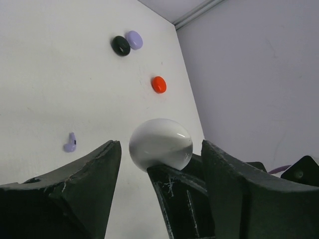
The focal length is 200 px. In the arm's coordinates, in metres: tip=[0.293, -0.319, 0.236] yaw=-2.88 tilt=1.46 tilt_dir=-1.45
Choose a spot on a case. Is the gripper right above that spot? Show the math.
Case: pixel (160, 144)
Where the gripper would land: (159, 145)
Gap right in the picture ≈ -0.010 m
Gap up in the picture ≈ -0.005 m
Picture right, in the arm's axes = (cos(yaw), sin(yaw)) = (cos(-2.88), sin(-2.88)) = (-0.966, -0.259)
Picture up, in the arm's axes = (-sin(yaw), cos(yaw)) = (0.259, -0.966)
Move = gap right · picture right + gap up · picture up = -0.010 · (-0.966, -0.259) + (-0.005) · (0.259, -0.966) = (0.008, 0.007) m
Goal = tip + move = (0.293, -0.319) + (0.008, 0.007) = (0.301, -0.312) m
Distance to move = √(0.008² + 0.007²) = 0.011 m
Lined up (within 0.02 m)? 0.011 < 0.02, so yes
